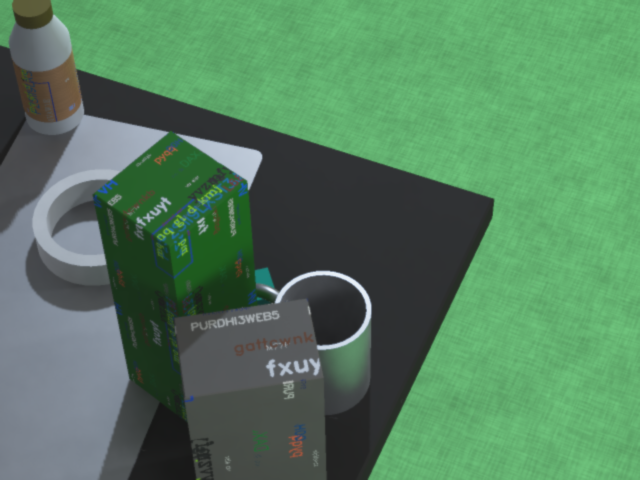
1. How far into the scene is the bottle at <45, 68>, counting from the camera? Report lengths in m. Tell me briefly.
The bottle at <45, 68> lies at roughly 1.24 m from the camera.
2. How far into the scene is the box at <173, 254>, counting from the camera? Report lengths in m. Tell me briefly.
The box at <173, 254> lies at roughly 0.96 m from the camera.
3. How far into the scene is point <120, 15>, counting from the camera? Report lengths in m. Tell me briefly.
Point <120, 15> lies at roughly 2.35 m from the camera.
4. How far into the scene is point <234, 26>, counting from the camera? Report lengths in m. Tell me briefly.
Point <234, 26> lies at roughly 2.33 m from the camera.
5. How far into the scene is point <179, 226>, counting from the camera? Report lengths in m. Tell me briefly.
Point <179, 226> lies at roughly 0.96 m from the camera.
